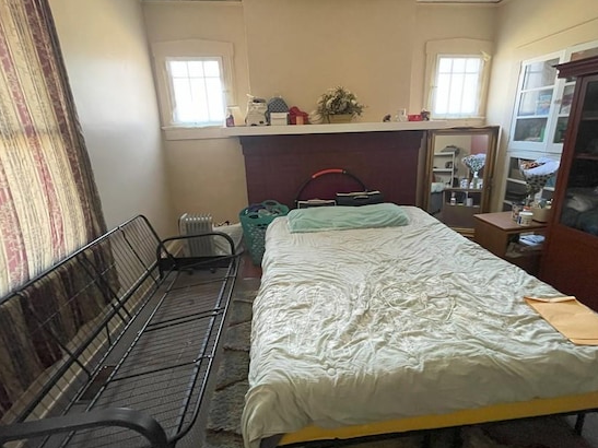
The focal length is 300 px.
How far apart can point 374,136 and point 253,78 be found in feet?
4.46

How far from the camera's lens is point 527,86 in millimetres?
2760

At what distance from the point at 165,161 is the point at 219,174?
0.56 m

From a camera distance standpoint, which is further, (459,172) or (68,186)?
(459,172)

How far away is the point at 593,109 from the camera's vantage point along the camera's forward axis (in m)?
1.82

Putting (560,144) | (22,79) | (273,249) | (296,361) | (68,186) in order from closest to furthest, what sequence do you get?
(296,361) < (22,79) < (68,186) < (273,249) < (560,144)

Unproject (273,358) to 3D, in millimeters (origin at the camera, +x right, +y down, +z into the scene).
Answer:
(-85, 472, 1083)

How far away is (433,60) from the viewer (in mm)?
3101

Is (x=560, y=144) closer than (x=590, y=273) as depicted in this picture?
No

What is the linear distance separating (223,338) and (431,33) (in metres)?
3.53

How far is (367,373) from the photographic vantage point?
1000mm

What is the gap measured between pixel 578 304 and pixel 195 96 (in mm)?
3447

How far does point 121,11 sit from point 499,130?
3790mm

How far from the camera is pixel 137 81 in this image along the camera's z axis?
8.67ft

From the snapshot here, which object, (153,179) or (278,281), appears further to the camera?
(153,179)

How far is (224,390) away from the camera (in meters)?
1.63

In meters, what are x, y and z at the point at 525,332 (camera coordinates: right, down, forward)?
(0.88, 0.42, 1.13)

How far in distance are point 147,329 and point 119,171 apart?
3.95ft

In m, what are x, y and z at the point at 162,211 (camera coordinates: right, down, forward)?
(-1.38, -0.14, 3.10)

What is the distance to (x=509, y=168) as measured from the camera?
3.06 meters

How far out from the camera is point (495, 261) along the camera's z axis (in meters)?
1.66

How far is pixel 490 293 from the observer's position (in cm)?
140

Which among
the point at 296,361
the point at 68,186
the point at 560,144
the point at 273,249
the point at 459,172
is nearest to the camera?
the point at 296,361
